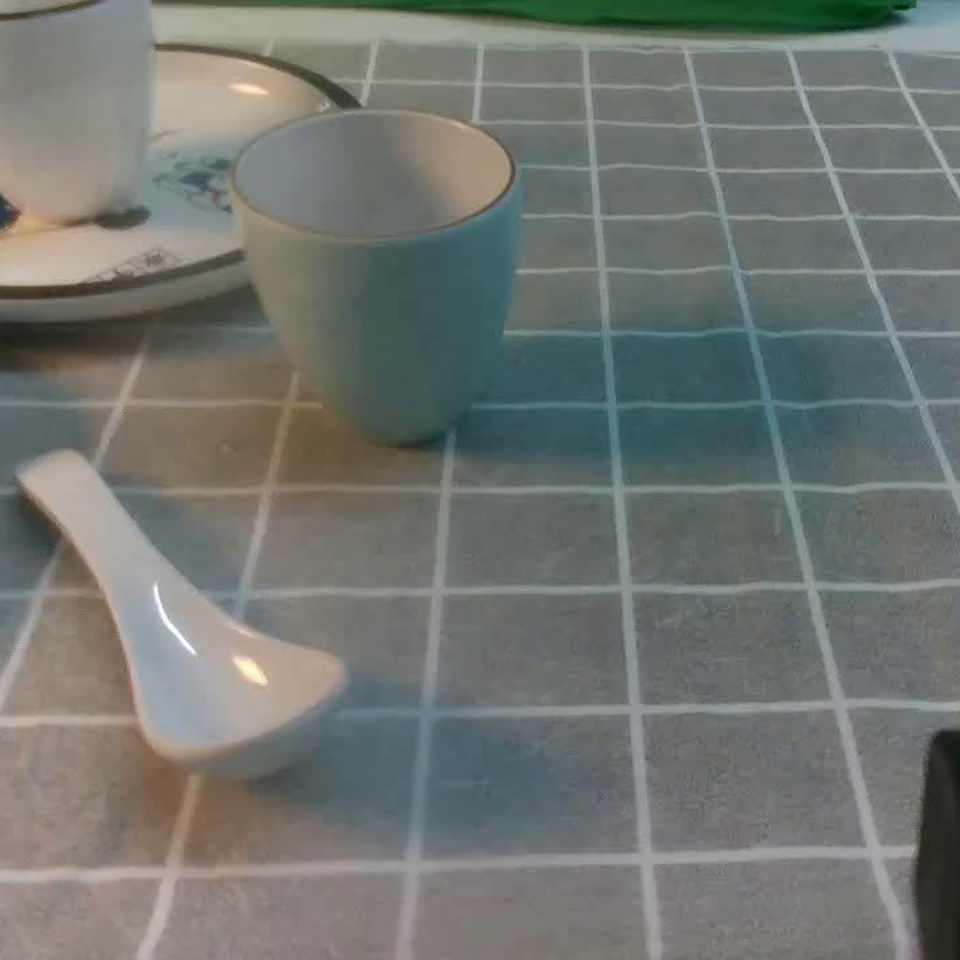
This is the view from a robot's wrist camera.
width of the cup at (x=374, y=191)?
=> From the image, the width of the cup at (x=374, y=191) is estimated at 6.7 centimetres.
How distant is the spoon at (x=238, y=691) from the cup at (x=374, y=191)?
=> Taking depth into account, the cup at (x=374, y=191) and the spoon at (x=238, y=691) are 15.0 centimetres apart.
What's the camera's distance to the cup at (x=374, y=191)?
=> The camera is separated from the cup at (x=374, y=191) by 34.5 centimetres.
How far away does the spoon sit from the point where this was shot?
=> In this image, the depth of the spoon is roughly 27.2 centimetres.
